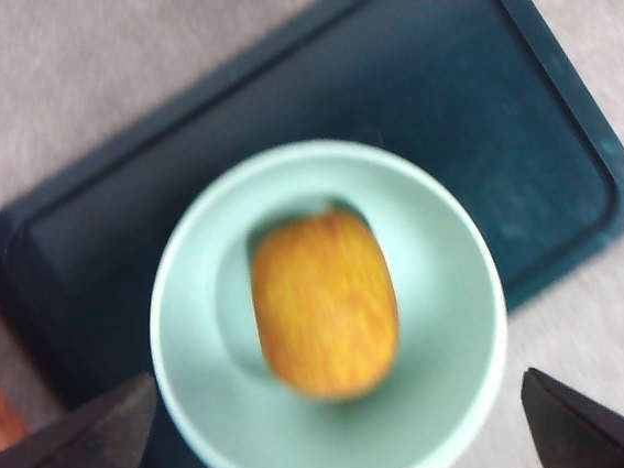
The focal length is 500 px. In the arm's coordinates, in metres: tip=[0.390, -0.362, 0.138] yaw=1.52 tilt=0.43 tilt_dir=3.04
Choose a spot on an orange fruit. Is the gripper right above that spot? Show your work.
Orange fruit: at (326, 305)
Spot straight below the gripper: (340, 356)
Offset right in the image ≈ -0.005 m
Offset up in the image ≈ 0.019 m
Image right, in the arm's axes = (cos(yaw), sin(yaw)) = (cos(1.52), sin(1.52)) = (0.051, 0.999)
Image up, in the arm's axes = (-sin(yaw), cos(yaw)) = (-0.999, 0.051)
Move = offset right · image right + offset up · image up = -0.005 · (0.051, 0.999) + 0.019 · (-0.999, 0.051) = (-0.019, -0.004) m
Goal = tip + move = (0.390, -0.362) + (-0.019, -0.004) = (0.371, -0.366) m
Distance to move = √((-0.019)² + (-0.004)²) = 0.019 m
Lined up (within 0.02 m)? 0.019 < 0.02, so yes
